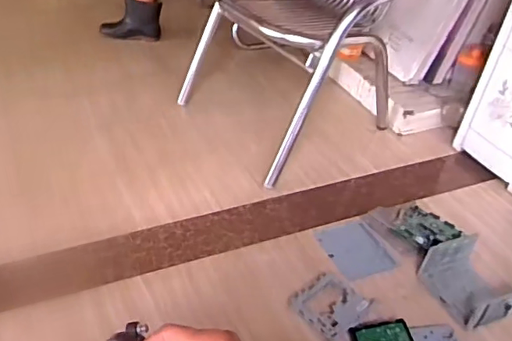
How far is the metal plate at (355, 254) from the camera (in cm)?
129.0
